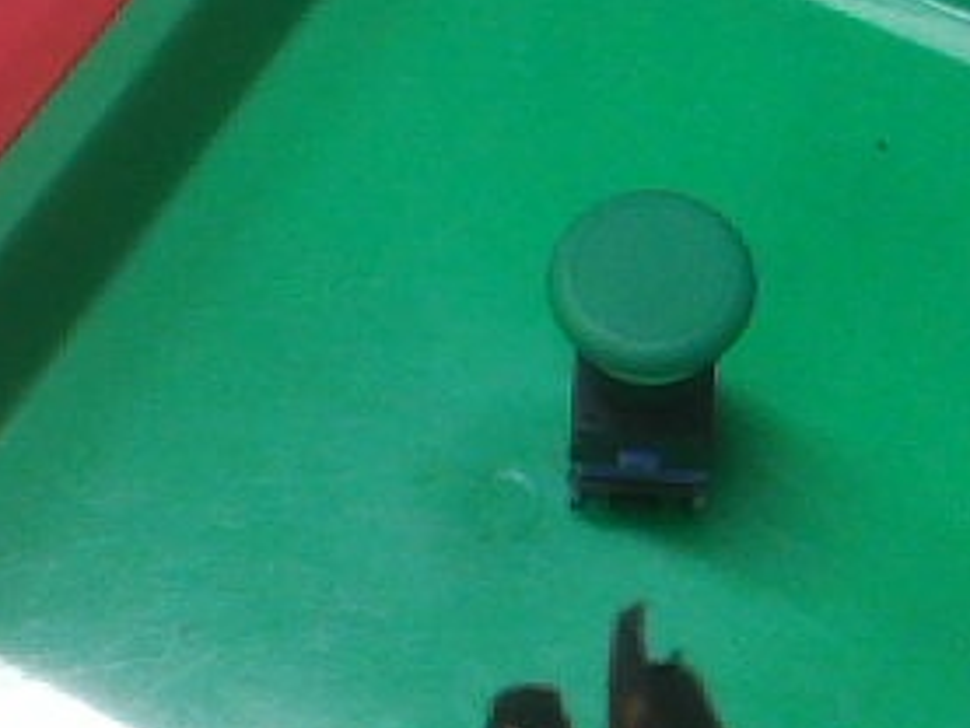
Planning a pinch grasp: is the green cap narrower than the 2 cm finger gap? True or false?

False.

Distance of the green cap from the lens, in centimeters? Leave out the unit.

31.1

